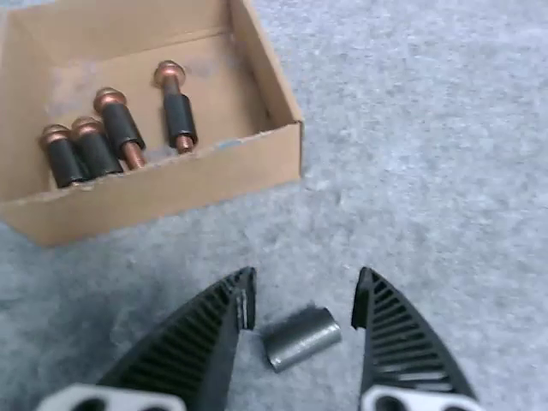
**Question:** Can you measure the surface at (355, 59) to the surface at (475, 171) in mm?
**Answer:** 125 millimetres.

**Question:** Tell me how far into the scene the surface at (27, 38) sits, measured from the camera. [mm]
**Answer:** 260 millimetres.

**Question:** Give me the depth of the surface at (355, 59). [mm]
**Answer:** 298 millimetres.

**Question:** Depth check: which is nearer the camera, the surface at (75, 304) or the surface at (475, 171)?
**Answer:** The surface at (75, 304).

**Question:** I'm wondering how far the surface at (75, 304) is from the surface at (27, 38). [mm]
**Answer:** 186 millimetres.

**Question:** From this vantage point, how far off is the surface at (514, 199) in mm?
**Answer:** 231 millimetres.

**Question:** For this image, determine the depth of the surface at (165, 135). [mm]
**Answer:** 258 millimetres.

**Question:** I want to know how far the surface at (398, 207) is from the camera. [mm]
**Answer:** 228 millimetres.

